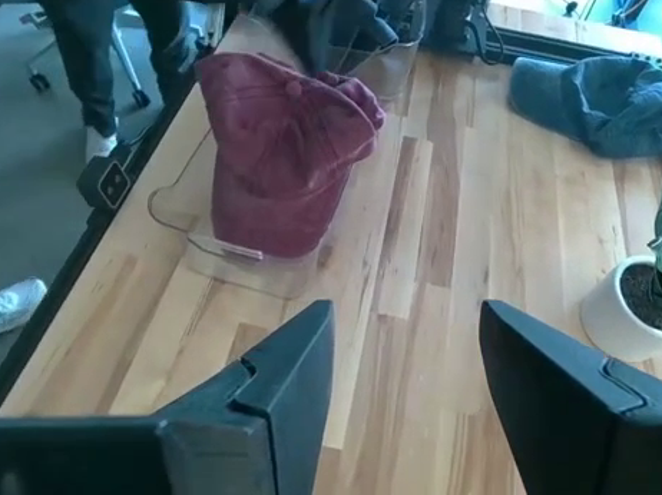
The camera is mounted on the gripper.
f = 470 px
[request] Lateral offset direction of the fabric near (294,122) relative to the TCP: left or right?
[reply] Left.
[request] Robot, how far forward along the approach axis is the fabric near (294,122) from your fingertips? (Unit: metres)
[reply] 0.401 m.
